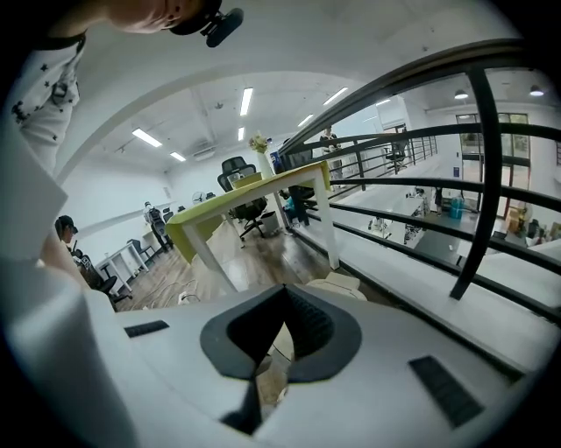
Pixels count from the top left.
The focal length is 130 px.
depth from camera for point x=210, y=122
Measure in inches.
approximately 141.3 inches
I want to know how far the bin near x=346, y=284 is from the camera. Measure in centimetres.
approximately 35.0 centimetres
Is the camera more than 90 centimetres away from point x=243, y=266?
yes
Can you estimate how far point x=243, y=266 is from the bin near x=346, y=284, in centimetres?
approximately 124.5 centimetres
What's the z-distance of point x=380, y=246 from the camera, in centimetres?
approximately 82.8 centimetres
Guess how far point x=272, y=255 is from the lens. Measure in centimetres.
approximately 139.5 centimetres
